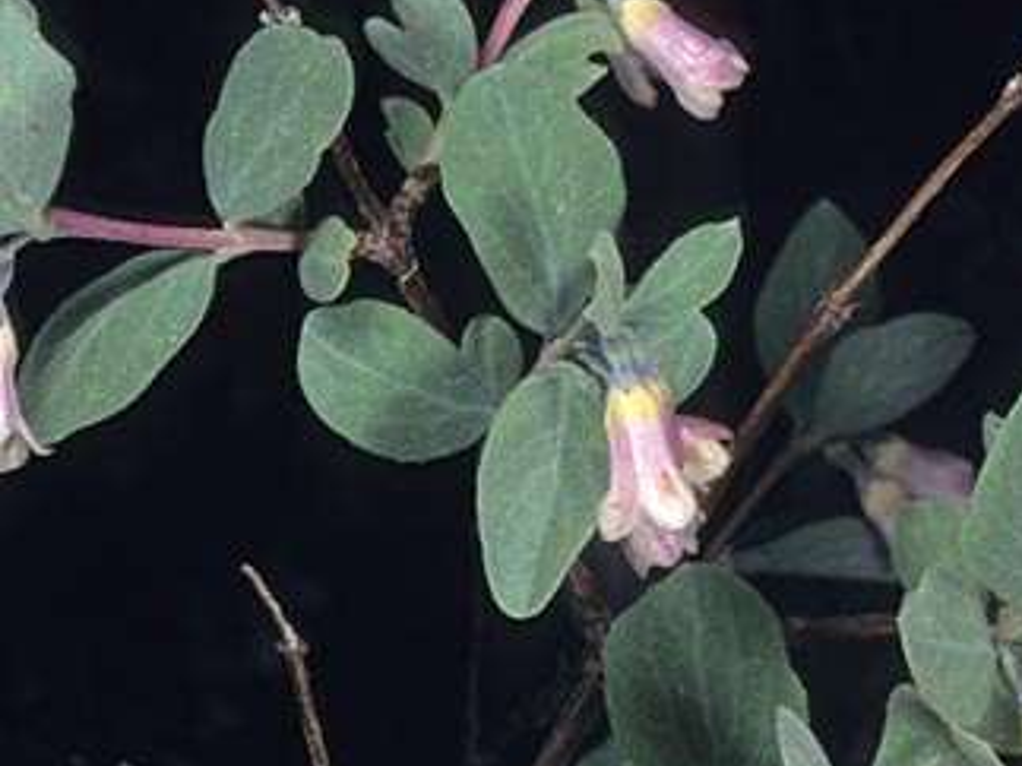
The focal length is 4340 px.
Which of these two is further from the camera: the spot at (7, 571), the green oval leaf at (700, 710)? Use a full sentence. Checking the spot at (7, 571) against the green oval leaf at (700, 710), the farther from the camera turns out to be the spot at (7, 571).
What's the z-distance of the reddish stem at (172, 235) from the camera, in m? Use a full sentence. The estimated depth of the reddish stem at (172, 235) from the camera is 0.319 m.
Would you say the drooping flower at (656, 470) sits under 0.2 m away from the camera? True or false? false
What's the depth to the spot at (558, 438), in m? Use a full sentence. The distance from the camera to the spot at (558, 438) comes out to 0.311 m.
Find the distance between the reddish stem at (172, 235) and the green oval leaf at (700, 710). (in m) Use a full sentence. A straight line from the reddish stem at (172, 235) to the green oval leaf at (700, 710) would be 0.054 m long.
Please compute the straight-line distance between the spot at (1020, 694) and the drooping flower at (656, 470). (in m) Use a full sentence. Taking depth into account, the spot at (1020, 694) and the drooping flower at (656, 470) are 0.034 m apart.
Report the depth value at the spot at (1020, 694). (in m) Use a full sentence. Along the camera's viewing axis, the spot at (1020, 694) is 0.325 m out.
